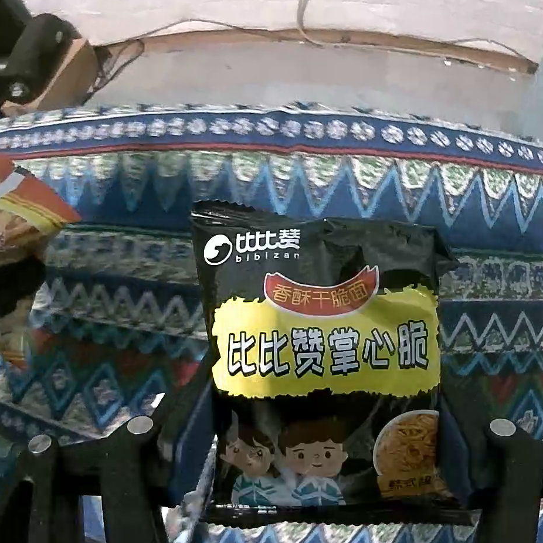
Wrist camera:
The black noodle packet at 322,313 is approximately 60 millimetres in width.
